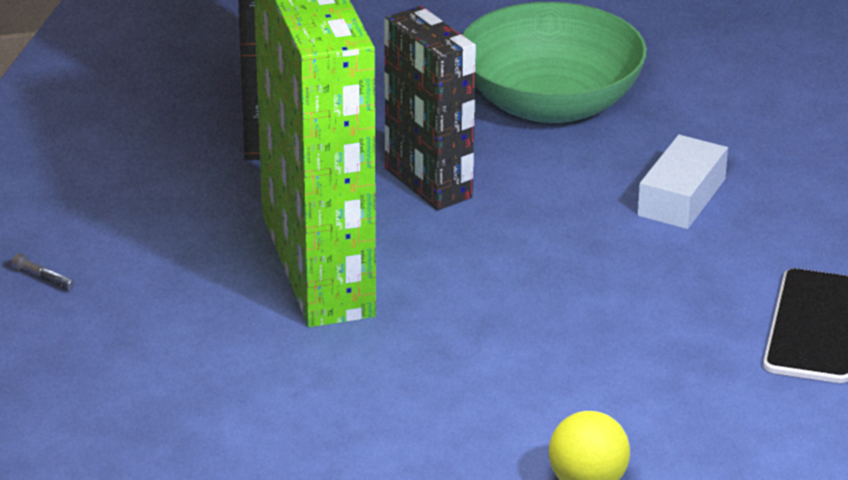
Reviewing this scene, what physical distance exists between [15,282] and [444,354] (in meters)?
0.408

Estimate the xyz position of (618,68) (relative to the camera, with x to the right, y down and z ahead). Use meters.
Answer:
(0.200, -0.176, 2.651)

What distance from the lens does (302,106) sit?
218.7cm

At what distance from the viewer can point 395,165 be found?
251.4 centimetres

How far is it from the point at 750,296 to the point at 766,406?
0.537 feet

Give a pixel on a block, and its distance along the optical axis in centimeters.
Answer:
[682, 181], 245.2 centimeters

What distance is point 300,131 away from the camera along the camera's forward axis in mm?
2212

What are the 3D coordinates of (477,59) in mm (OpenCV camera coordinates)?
(55, -185, 2648)

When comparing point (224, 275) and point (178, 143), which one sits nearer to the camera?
point (224, 275)

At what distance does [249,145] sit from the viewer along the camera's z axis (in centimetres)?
253.7

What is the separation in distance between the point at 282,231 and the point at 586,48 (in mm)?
472

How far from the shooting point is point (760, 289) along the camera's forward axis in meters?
2.368

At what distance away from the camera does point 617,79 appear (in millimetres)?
2642

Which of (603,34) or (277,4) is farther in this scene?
(603,34)

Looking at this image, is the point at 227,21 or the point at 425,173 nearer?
the point at 425,173

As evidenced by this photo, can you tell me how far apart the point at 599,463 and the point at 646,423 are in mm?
129

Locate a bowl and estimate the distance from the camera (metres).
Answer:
[554,59], 2.688 metres

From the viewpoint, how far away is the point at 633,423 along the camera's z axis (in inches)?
86.72

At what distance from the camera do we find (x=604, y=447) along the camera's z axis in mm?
2086
